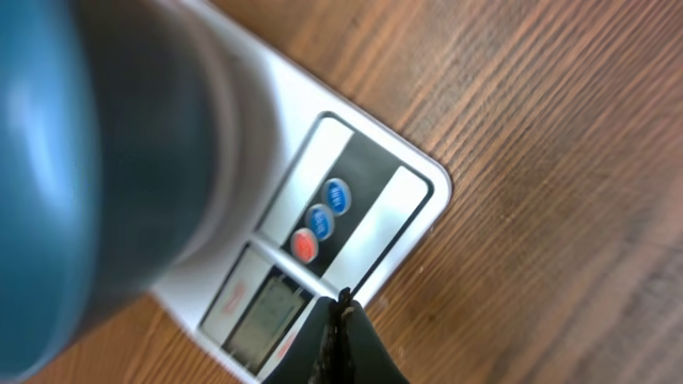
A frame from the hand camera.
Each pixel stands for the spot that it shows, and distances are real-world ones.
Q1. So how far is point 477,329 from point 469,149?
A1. 7.8 centimetres

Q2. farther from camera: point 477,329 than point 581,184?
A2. yes

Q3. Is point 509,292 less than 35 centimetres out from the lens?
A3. yes

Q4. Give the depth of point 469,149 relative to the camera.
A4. 14.3 centimetres

